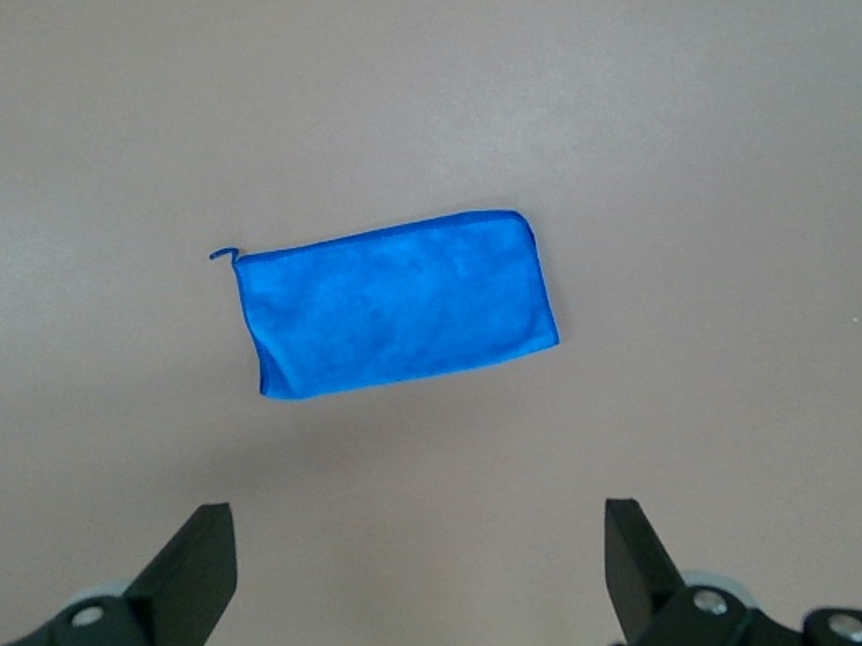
<question>longest dimension the blue cloth
I need it in centimetres.</question>
<answer>~28.9 cm</answer>
<question>Ignore everything else; how wide is the blue cloth? I need it in centimetres.</question>
<answer>~14.8 cm</answer>
<question>From where this photo was taken, how far away is the blue cloth? I need it in centimetres.</question>
<answer>~61.2 cm</answer>
